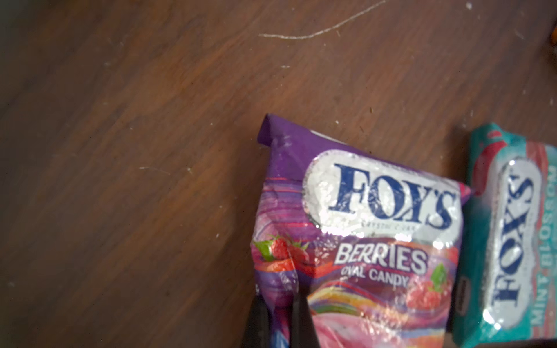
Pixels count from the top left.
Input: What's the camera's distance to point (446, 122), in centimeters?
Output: about 13.6 centimeters
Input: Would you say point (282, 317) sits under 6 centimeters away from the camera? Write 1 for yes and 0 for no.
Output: 0
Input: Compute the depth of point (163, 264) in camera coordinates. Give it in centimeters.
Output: about 9.7 centimeters
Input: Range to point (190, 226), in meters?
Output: about 0.100 meters
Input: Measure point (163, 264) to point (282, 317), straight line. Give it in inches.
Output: about 2.5 inches
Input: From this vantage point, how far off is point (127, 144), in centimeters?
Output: about 9.3 centimeters
